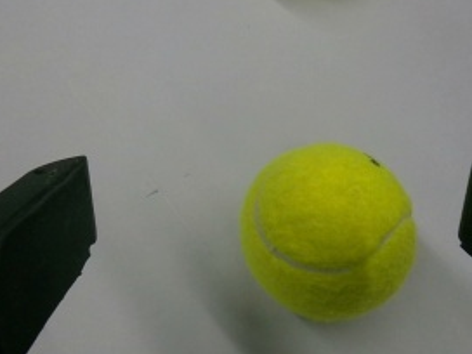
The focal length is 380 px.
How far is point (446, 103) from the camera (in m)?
0.225
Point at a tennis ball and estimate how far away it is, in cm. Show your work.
Pixel: (327, 228)
Edges: (288, 152), (367, 310)
Size in the image = √((367 - 288)² + (310 - 152)²) = 177 px
True size ≈ 5.9 cm
Distance from the camera = focal length · true size / size in the image = 380 · 5.9 / 177 = 12.7 cm
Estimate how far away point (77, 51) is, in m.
0.235
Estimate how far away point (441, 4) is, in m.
0.275
